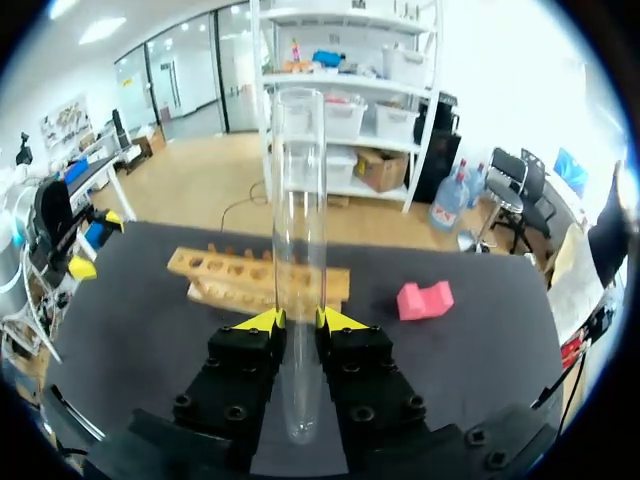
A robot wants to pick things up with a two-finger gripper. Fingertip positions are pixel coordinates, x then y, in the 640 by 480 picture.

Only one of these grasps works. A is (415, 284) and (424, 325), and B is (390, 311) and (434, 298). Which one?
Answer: A

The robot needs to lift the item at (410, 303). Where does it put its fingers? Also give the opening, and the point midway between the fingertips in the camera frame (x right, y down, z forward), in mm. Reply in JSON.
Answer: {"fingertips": [[419, 282], [426, 328]], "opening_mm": 82, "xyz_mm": [182, 113, 282]}

